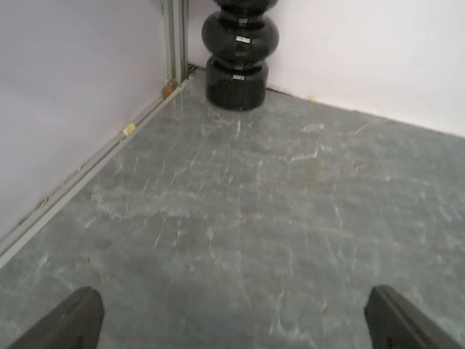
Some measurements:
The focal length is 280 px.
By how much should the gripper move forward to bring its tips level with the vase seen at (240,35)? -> 301 millimeters.
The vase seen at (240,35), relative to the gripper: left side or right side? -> Right.
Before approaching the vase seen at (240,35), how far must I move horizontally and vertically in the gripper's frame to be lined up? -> Right 15 millimeters and up 40 millimeters.
